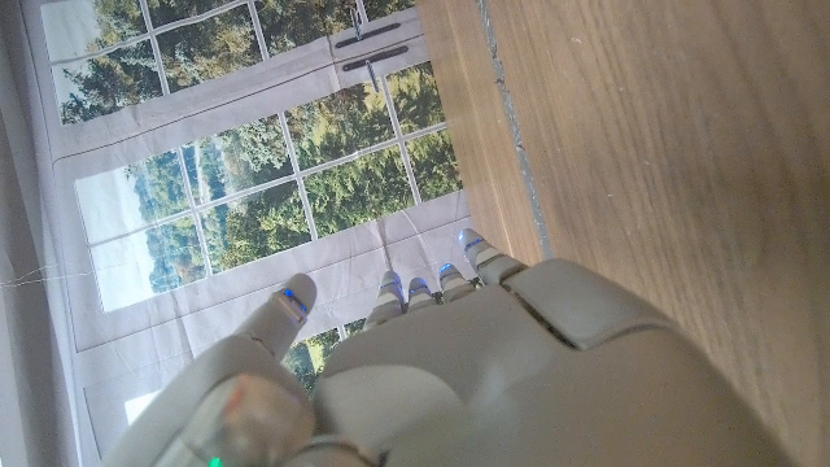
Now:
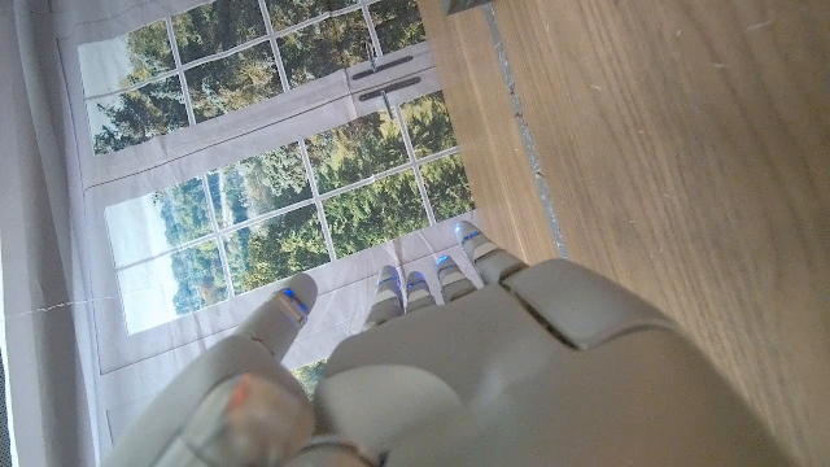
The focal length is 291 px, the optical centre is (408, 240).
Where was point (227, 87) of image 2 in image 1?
[203, 54]
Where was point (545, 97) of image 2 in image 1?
[526, 58]
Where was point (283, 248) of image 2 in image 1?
[262, 226]
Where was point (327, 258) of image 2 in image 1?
[308, 237]
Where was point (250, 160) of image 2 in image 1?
[228, 133]
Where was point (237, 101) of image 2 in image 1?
[214, 70]
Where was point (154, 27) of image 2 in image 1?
out of view
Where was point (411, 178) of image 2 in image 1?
[397, 155]
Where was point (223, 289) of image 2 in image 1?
[201, 268]
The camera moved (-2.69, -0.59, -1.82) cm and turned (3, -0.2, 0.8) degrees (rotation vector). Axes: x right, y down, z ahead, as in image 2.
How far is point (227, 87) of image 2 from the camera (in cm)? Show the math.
Match in image 1: (203, 54)
Lens distortion: small, but non-square pixels can throw off triangulation
Estimated depth ≈ 58.3 cm
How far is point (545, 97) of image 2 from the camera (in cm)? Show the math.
Match in image 1: (526, 58)
Lens distortion: small, but non-square pixels can throw off triangulation
Estimated depth ≈ 24.3 cm
